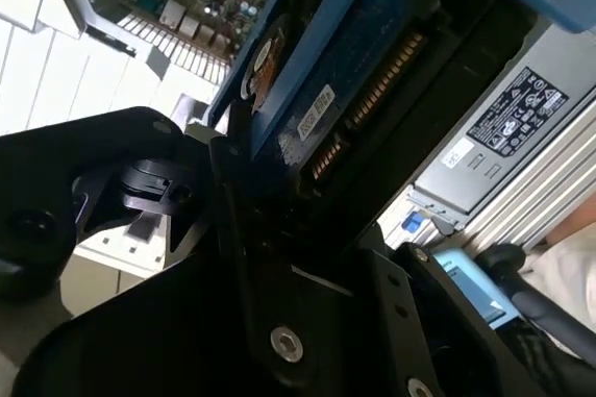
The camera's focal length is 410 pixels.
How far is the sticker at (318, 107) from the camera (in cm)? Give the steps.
Real span ≈ 1.5 cm
Opposite edges: (299, 136), (331, 90)
Span in the image = √((331 − 299)² + (136 − 90)²) = 56 px
Depth = focal length × real span ÷ span in the image = 410 × 1.5 ÷ 56 = 11.0 cm
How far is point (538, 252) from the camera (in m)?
0.81
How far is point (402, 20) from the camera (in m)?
0.09
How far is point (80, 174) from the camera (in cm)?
8.5
